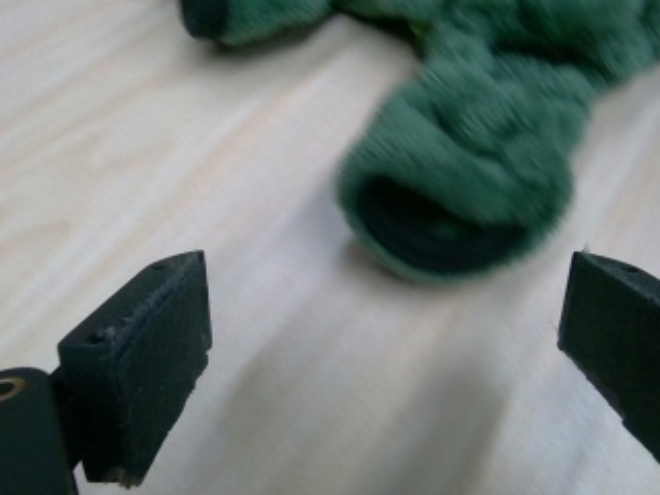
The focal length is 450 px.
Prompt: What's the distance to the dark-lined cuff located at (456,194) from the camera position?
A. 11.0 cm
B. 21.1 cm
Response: A

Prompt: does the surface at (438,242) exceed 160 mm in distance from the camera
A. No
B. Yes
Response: A

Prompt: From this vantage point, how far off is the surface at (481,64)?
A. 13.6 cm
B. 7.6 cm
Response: A

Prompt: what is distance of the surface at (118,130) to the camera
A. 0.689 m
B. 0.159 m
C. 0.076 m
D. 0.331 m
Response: B

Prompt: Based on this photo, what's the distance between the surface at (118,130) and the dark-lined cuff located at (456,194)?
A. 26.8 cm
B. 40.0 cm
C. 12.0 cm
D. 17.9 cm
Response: C

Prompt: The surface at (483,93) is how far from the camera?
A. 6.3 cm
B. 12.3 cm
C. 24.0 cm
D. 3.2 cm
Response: B

